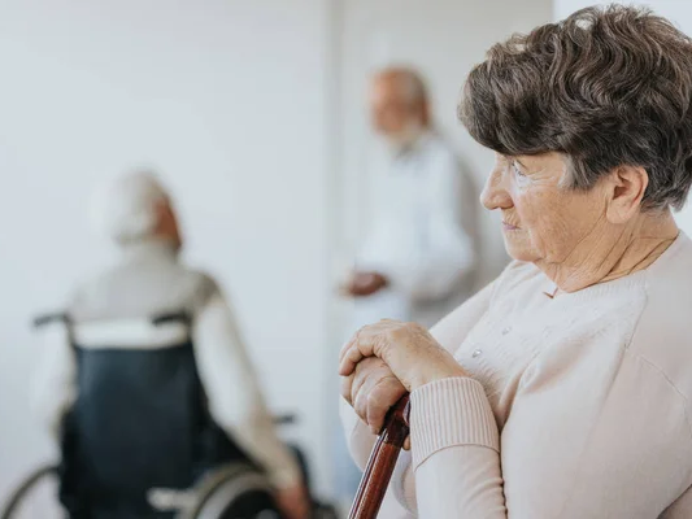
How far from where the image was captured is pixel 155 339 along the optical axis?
246 cm

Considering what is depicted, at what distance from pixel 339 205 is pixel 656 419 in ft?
6.76

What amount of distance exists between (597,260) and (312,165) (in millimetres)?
1964

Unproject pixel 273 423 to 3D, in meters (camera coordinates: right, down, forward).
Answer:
(-0.19, 0.44, 2.68)

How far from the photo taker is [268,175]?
2.77 metres

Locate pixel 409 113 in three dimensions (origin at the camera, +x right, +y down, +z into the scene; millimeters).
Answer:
(171, -393, 2696)

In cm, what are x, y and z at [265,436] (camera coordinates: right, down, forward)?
(-21, 47, 264)

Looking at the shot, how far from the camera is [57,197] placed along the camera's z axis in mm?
2626

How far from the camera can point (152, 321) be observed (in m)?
2.46

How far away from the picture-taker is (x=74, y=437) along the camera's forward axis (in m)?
2.54

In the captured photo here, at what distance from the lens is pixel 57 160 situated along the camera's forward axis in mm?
2635

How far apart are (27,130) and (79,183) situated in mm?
193

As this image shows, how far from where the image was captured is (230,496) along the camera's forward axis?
2.53 m

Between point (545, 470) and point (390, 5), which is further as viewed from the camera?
point (390, 5)

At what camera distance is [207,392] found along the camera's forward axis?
2.50 metres

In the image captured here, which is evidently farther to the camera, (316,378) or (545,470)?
(316,378)

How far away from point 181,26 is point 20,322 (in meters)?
0.89

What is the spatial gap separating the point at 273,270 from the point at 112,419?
1.96ft

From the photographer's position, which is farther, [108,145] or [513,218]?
[108,145]

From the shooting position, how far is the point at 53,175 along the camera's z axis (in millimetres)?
2630

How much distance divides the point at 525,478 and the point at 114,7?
2.21 metres
